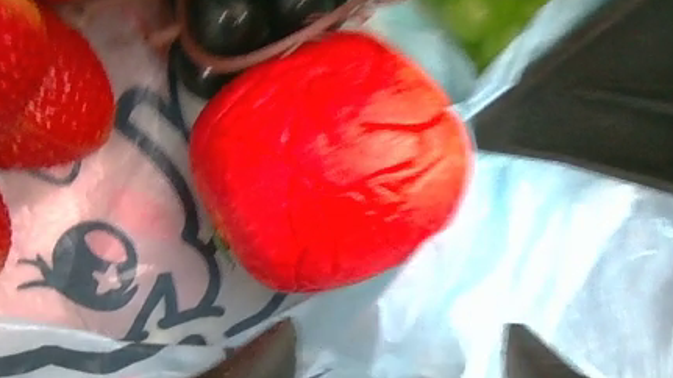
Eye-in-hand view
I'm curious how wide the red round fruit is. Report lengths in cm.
~6.4 centimetres
